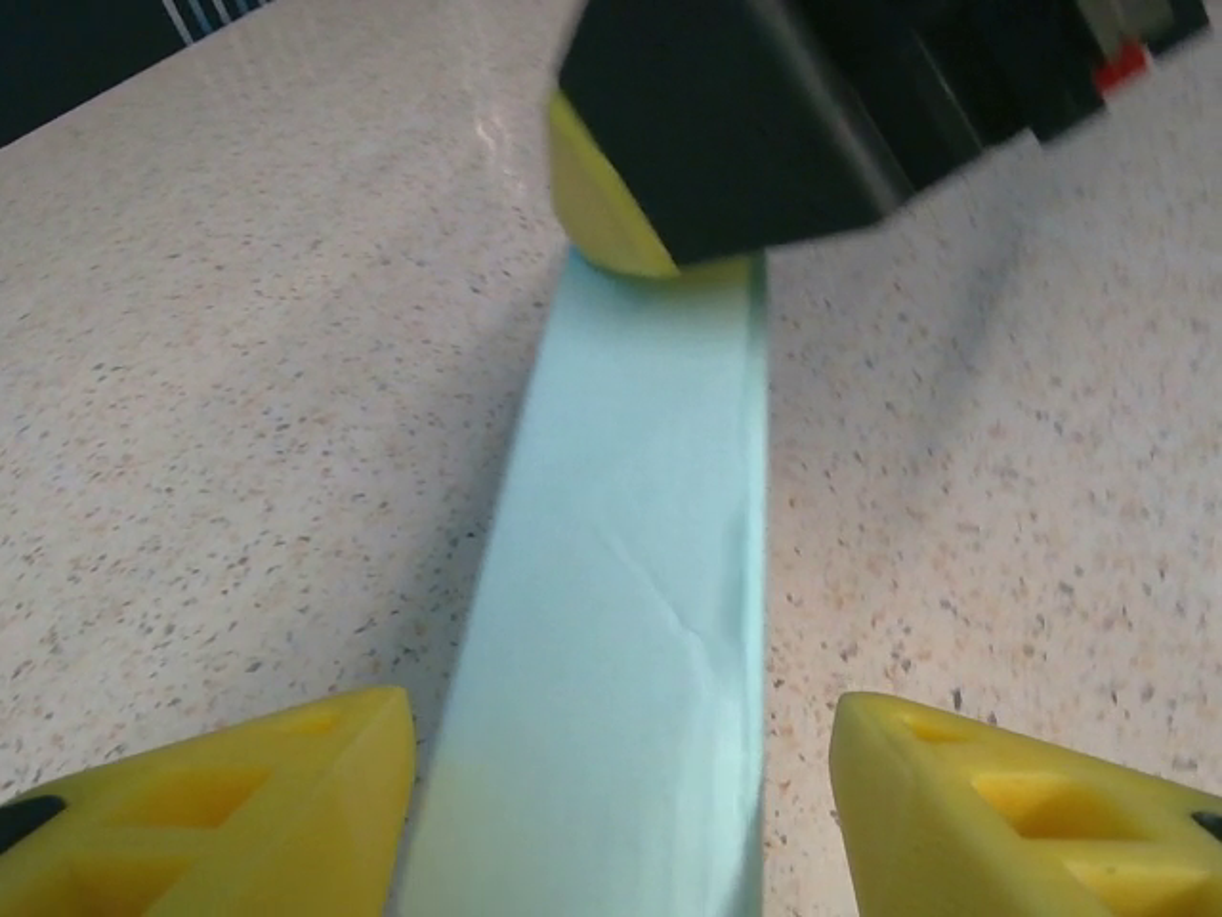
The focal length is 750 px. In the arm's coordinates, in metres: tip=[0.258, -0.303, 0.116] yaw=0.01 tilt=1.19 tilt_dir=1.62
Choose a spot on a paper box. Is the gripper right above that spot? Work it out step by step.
Paper box: at (640, 574)
Where the gripper would land: (621, 731)
Error right in the picture ≈ 0.003 m
Error up in the picture ≈ 0.022 m
Picture right, in the arm's axes = (cos(yaw), sin(yaw)) = (cos(0.01), sin(0.01)) = (1.000, 0.010)
Picture up, in the arm's axes = (-sin(yaw), cos(yaw)) = (-0.010, 1.000)
Move = error right * picture right + error up * picture up = 0.003 * (1.000, 0.010) + 0.022 * (-0.010, 1.000) = (0.003, 0.022) m
New position = tip + move = (0.258, -0.303) + (0.003, 0.022) = (0.261, -0.281) m
Length of the move = sqrt(0.003^2 + 0.022^2) = 0.022 m
Lined up (within 0.02 m)? 0.022 >= 0.02, so no
